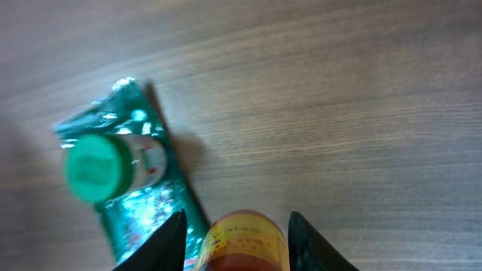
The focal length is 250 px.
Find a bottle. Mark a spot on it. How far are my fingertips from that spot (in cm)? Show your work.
Where the fingertips would meet: pixel (237, 224), depth: about 9.5 cm
Bottle: pixel (114, 162), depth: about 22.2 cm
Ahead = object depth - fingertip depth = 22.2 - 9.5 = 12.7 cm
Right of the fingertips: about -11.3 cm
Down from the fingertips: about -0.9 cm
Distance = sqrt(ahead^2 + right^2 + down^2) = sqrt(12.7^2 + (-11.3)^2 + (-0.9)^2) = 17.0 cm
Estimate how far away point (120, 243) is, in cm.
30.7
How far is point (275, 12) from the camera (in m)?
0.28
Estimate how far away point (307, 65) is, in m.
0.27
